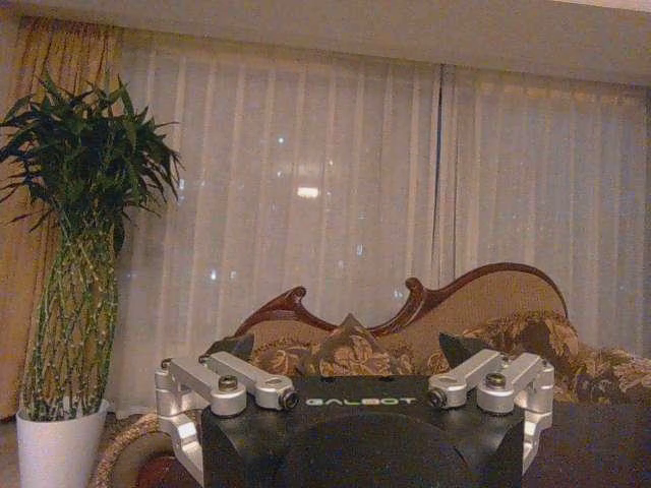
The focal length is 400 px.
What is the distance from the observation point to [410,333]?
195.6 centimetres

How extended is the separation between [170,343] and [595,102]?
3.313 m

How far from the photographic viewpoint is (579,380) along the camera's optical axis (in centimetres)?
169.1

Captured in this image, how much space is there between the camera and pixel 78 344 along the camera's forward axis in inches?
71.68

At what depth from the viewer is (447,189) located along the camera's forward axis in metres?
2.692

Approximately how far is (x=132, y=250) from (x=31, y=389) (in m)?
1.001

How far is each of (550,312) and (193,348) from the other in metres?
1.974

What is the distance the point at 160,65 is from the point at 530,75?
2.494 metres

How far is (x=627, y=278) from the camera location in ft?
9.032

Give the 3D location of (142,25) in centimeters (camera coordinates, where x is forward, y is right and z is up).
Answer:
(234.7, -108.6, 132.2)

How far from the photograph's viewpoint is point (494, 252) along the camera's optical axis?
269.8 centimetres

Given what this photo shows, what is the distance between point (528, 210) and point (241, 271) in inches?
77.36

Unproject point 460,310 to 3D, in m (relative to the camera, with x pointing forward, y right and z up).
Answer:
(1.966, 0.653, -0.299)

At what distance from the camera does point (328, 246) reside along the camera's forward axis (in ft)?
8.436

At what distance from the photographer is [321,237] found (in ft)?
8.428

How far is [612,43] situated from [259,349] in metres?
2.412

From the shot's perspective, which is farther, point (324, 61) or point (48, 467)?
point (324, 61)

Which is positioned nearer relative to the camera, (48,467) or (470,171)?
(48,467)

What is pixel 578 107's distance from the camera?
2802 mm

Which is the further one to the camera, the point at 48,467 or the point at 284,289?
the point at 284,289

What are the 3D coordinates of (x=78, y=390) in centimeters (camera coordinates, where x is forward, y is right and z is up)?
(177.0, -110.4, -62.9)
